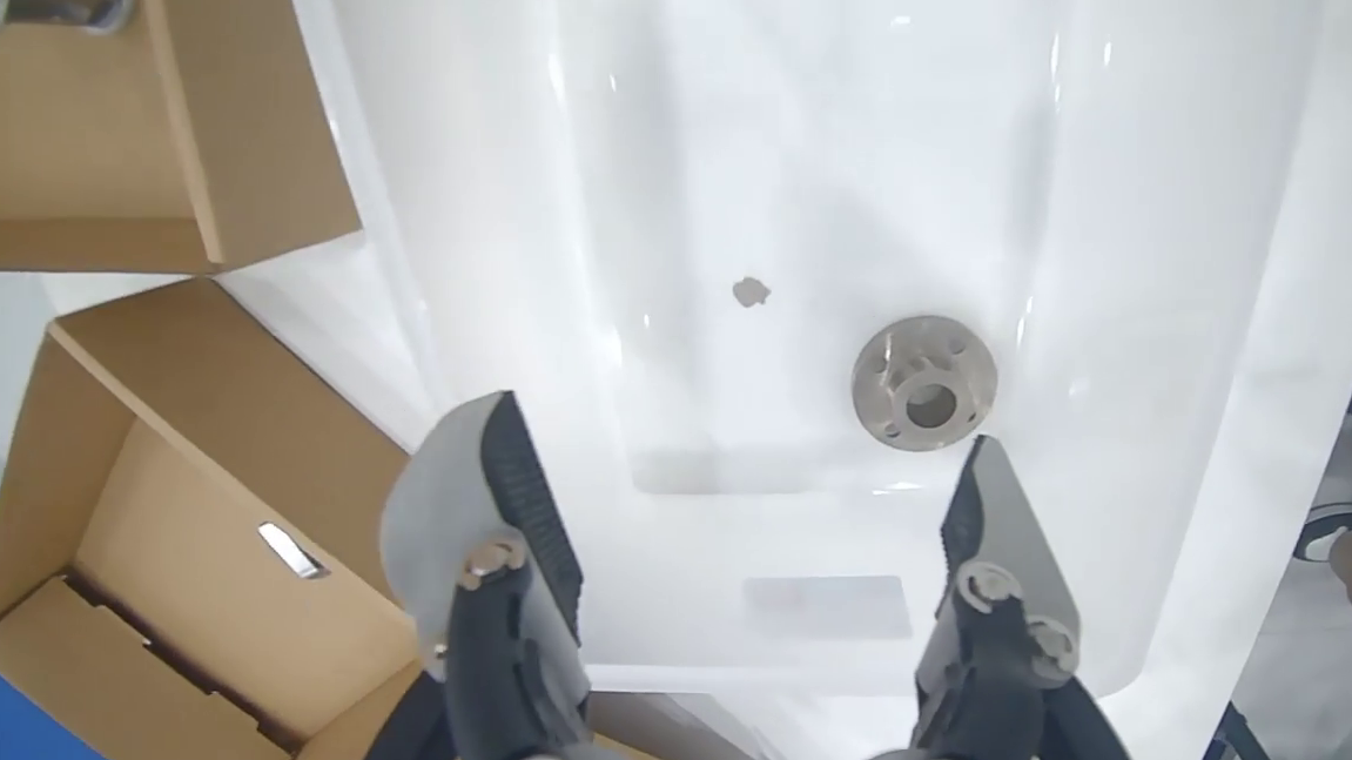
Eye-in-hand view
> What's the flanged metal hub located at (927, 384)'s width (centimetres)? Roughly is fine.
About 5 cm across.
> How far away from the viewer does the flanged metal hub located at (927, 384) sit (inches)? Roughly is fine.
The depth is 8 in.
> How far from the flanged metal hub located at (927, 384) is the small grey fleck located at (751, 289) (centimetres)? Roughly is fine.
Roughly 7 cm.
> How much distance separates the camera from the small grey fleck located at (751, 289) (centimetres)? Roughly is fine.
Somewhere near 21 cm.
